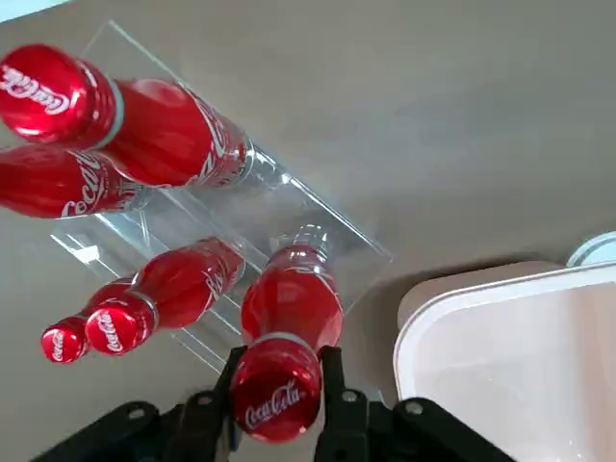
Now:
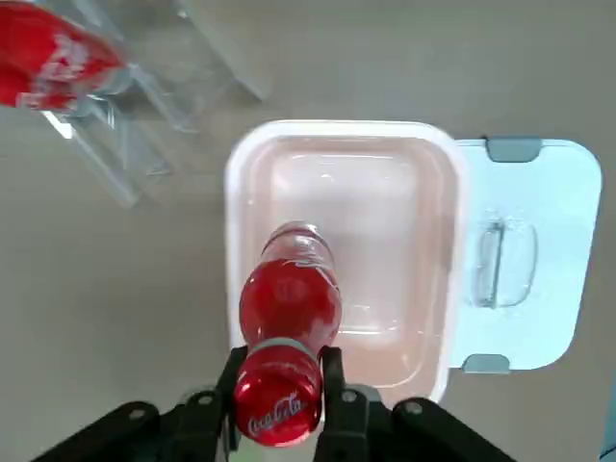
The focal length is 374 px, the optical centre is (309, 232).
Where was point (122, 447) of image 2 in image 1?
on the gripper
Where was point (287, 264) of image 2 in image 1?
moved
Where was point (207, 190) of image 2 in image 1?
hidden
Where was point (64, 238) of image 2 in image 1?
hidden
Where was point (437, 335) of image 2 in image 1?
out of view
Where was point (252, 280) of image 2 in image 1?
moved
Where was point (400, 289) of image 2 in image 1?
[574, 412]
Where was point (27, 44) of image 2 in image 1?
[190, 310]
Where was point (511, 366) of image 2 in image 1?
out of view
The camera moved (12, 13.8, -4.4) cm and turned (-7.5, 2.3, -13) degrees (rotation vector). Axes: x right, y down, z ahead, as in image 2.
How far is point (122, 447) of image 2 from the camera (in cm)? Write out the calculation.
Same point in image 1: it moves with the camera, so can't triangulate
Depth by eye ≈ 9.4 cm
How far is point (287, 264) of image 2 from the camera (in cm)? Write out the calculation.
Same point in image 1: it moved, so can't triangulate
Depth by eye ≈ 19.3 cm
